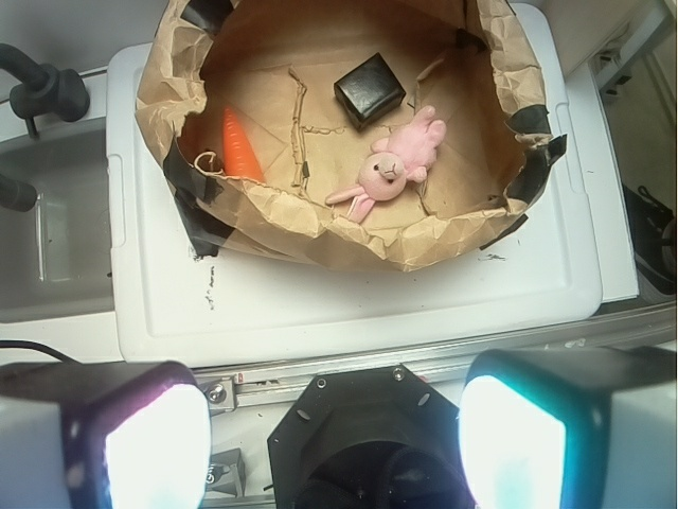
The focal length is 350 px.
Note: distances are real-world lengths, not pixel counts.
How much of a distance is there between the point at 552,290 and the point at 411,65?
231mm

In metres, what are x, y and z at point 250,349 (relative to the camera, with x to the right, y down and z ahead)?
(-0.060, 0.075, 0.290)

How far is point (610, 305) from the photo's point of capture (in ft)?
0.956

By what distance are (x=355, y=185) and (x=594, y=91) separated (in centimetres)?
25.0

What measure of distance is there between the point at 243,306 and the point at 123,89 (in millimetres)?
233

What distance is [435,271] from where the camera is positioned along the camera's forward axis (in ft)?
0.959

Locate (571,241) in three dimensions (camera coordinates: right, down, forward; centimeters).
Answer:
(21.7, -1.6, 29.3)

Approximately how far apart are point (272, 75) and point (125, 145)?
0.148 meters

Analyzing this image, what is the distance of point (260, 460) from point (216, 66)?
34.1 cm

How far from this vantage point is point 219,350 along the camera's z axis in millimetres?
291

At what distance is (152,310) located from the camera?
0.973ft

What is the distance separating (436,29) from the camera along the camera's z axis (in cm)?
29.6

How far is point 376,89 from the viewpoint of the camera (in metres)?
0.288

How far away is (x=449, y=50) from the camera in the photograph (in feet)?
0.987

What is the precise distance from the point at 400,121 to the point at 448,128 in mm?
42

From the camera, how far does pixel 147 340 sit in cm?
29.5

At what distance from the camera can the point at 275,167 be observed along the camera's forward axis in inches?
11.67

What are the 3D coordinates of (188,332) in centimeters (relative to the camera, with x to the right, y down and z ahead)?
(-11.4, 6.2, 29.3)
